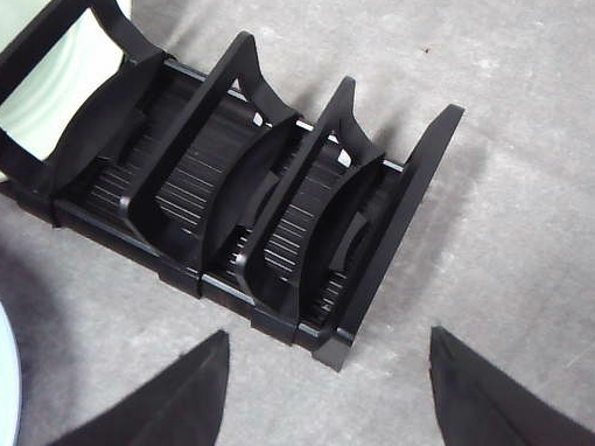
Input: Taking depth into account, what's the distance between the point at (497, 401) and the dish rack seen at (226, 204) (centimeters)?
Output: My estimate is 19.7 centimeters.
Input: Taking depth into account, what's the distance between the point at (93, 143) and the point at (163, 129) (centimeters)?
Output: My estimate is 4.0 centimeters.
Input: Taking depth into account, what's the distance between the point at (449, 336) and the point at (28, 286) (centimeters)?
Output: My estimate is 24.2 centimeters.
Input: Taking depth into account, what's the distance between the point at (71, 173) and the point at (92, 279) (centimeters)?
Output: My estimate is 5.7 centimeters.
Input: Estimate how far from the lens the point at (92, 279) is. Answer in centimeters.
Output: It's 28.5 centimeters away.
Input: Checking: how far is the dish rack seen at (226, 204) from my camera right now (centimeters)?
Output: That's 26.7 centimeters.
